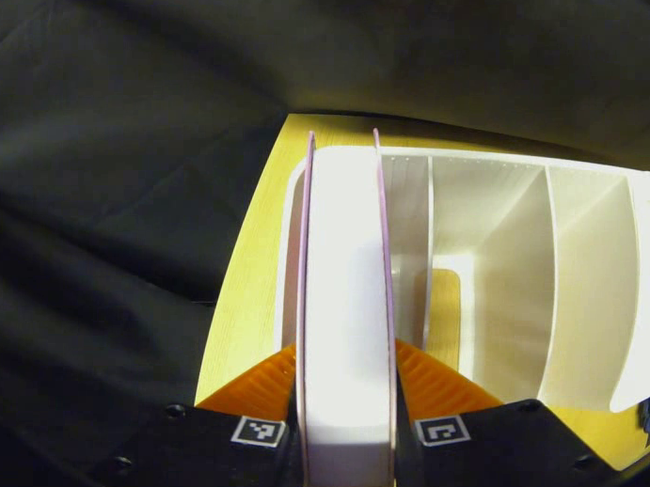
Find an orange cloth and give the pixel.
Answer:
Not in view
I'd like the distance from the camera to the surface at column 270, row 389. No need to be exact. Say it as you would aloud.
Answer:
Ten centimetres
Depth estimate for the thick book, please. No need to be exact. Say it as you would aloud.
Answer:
Twelve centimetres
